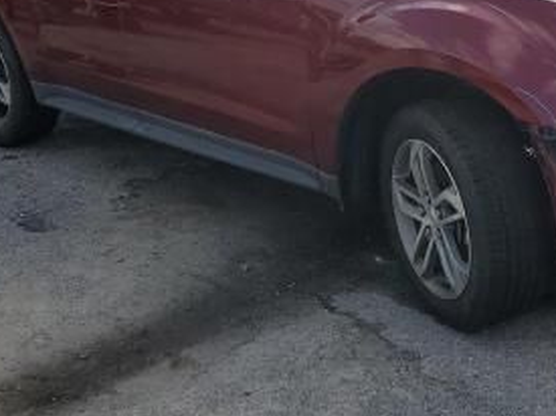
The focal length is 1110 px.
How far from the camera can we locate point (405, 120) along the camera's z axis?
3837 millimetres

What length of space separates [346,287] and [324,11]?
1072mm

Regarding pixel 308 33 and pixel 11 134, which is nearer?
pixel 308 33

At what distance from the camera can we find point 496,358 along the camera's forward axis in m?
3.68

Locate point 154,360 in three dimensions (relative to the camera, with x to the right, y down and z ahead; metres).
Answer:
(-0.42, 0.52, 3.96)

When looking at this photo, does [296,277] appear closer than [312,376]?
No

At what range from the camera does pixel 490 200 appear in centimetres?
356

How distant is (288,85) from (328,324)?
36.3 inches

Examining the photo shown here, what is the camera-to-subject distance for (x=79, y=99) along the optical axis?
5643 millimetres

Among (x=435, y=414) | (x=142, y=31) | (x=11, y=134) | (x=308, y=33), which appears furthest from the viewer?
(x=11, y=134)

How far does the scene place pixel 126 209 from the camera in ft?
17.6

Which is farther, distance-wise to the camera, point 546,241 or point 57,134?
point 57,134

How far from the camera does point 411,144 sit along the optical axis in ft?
12.7

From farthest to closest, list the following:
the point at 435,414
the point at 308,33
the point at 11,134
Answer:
the point at 11,134 > the point at 308,33 > the point at 435,414

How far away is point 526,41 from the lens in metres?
3.42

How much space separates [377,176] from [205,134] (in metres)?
0.97

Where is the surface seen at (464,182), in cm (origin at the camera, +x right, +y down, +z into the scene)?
(61, -8, 361)

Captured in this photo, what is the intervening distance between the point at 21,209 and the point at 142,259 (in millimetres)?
983

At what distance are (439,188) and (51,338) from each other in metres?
1.51

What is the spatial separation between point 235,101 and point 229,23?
33cm

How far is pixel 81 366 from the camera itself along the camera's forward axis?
13.1 ft

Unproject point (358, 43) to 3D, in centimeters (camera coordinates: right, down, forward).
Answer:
(28, -58, 391)

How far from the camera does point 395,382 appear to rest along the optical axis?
3622mm
